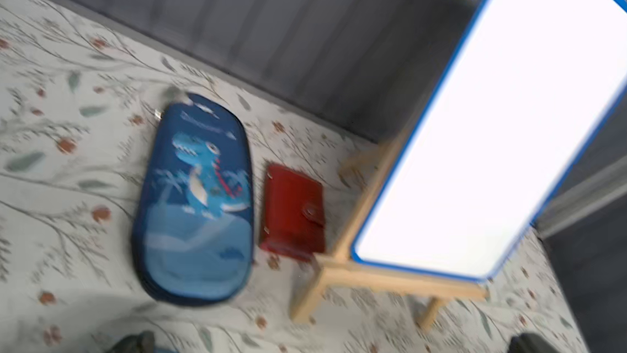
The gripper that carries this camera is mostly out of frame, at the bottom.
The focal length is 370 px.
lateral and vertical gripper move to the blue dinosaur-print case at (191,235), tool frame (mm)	119 left, then 131 down
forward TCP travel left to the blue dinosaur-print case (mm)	198
